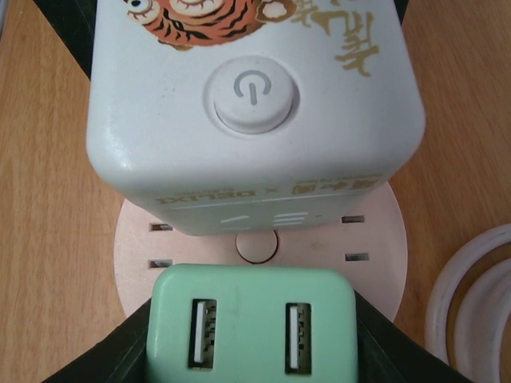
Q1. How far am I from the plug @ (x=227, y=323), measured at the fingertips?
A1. 1.5in

